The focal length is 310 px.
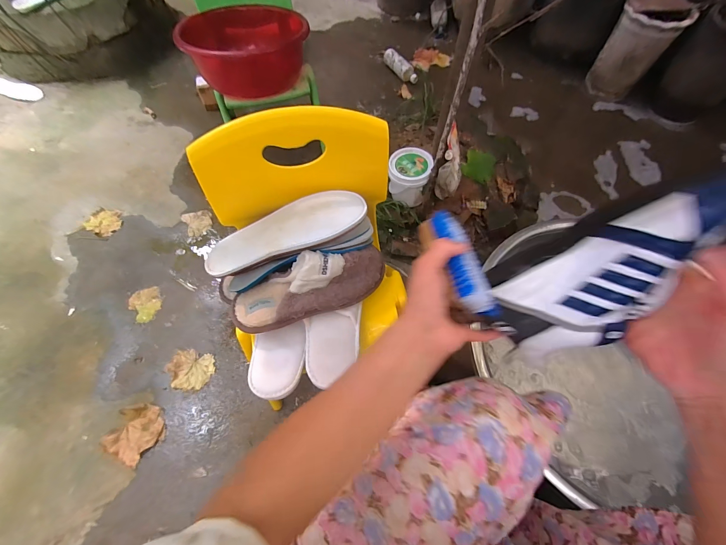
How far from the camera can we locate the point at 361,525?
0.321 m

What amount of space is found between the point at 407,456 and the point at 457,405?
0.075 m

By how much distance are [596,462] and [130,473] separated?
3.069 feet

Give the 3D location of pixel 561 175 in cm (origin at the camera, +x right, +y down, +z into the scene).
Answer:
(71.4, -34.8, 111.7)

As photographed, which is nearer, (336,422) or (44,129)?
(336,422)

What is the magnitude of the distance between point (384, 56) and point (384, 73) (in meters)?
0.072

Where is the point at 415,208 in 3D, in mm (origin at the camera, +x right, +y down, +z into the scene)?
(152, -187, 903)

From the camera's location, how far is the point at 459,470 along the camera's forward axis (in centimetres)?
29.6

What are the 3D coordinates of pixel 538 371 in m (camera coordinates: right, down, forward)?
(0.372, 0.211, 0.660)

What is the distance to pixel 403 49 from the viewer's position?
1.458 m

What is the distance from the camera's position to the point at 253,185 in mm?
496

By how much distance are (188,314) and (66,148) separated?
2.635ft

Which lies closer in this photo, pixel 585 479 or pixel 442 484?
pixel 442 484

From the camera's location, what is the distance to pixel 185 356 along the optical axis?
775mm

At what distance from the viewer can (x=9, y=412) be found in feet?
2.291

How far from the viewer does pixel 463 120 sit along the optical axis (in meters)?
1.039

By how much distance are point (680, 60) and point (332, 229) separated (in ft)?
4.629

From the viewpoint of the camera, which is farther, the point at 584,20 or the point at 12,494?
the point at 584,20

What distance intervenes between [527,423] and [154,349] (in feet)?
2.747

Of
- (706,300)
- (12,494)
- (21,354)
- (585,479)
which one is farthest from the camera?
(21,354)

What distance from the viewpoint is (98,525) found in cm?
61.9

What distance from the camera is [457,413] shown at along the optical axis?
320 millimetres

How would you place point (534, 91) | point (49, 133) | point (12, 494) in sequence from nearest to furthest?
point (12, 494) < point (49, 133) < point (534, 91)
